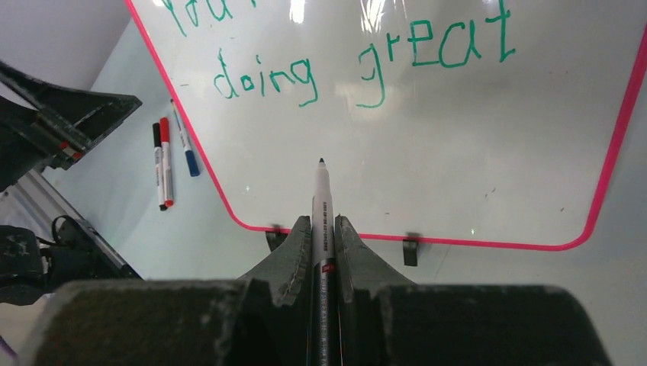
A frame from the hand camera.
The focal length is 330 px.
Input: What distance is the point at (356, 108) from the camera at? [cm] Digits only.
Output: 25.6
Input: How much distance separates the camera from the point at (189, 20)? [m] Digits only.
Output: 0.254
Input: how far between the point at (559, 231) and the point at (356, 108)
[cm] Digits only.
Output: 19.5
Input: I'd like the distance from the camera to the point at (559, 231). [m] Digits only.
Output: 0.268
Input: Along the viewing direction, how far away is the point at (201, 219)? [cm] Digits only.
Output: 44.8
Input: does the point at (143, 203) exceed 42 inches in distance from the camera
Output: no
